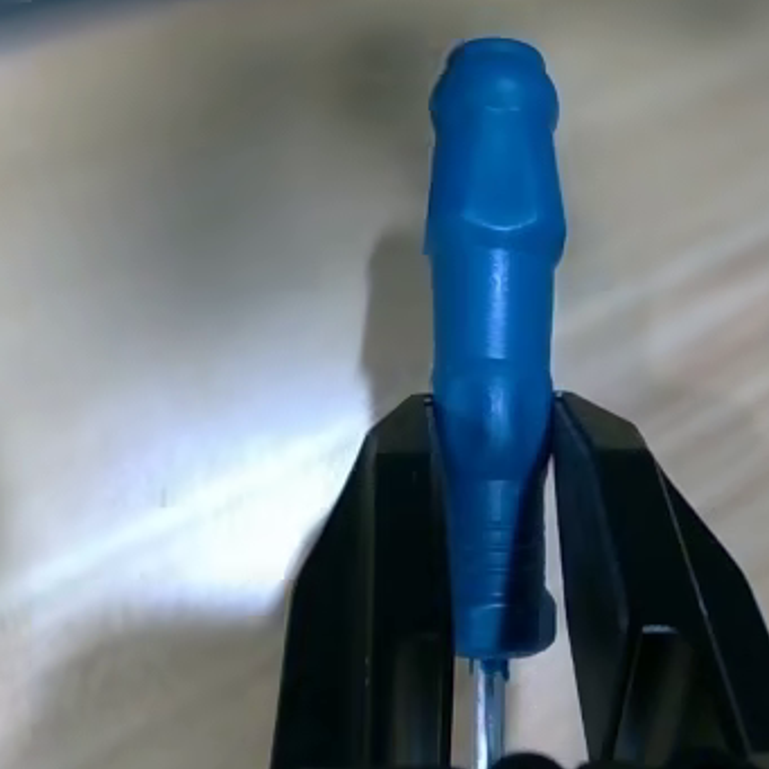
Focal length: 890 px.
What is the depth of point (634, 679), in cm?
9.1
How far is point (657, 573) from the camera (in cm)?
9.3
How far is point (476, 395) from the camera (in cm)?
12.4
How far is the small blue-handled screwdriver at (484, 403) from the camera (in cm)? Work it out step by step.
Actual size ≈ 1.6 cm
Edge pixels: (436, 403), (551, 403)
Size in the image = 551 - 436 = 115 px
Distance = focal length × actual size / size in the image = 890 × 1.6 / 115 = 12.4 cm
